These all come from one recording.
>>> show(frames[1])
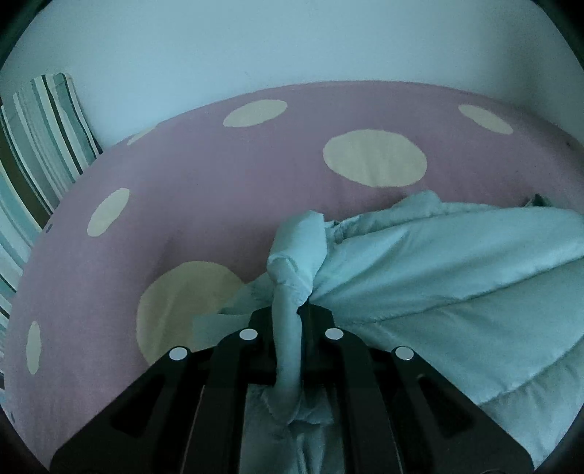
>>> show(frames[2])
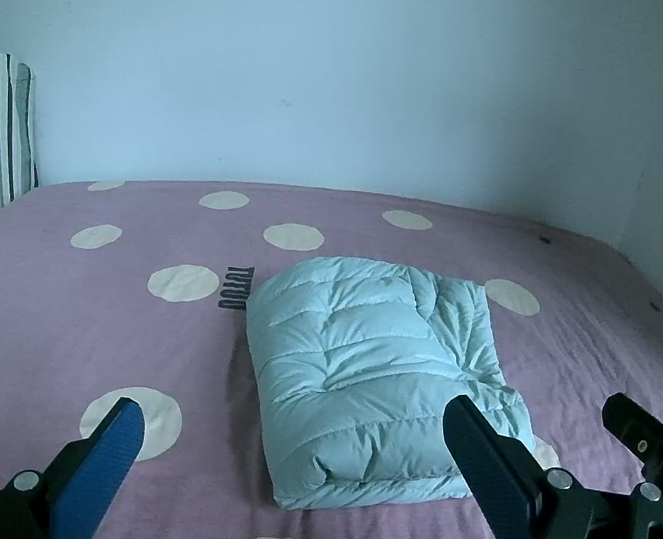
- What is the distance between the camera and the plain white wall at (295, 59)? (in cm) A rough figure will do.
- Somewhere near 78 cm.
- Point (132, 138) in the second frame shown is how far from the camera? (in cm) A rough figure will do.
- 85 cm, roughly.
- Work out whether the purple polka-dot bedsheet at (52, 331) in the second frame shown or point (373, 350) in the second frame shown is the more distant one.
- It would be the purple polka-dot bedsheet at (52, 331) in the second frame shown.
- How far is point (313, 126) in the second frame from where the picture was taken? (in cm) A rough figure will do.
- Roughly 86 cm from the viewpoint.
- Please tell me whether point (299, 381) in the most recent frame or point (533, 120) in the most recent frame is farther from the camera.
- I think point (533, 120) in the most recent frame.
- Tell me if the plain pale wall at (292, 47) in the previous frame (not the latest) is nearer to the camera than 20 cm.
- No
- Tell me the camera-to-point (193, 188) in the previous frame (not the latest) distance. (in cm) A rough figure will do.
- Its depth is about 23 cm.
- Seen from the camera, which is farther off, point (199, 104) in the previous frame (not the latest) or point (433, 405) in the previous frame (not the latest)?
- Point (199, 104) in the previous frame (not the latest) sits farther back.
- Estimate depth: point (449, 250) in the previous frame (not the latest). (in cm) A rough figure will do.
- The depth is 11 cm.
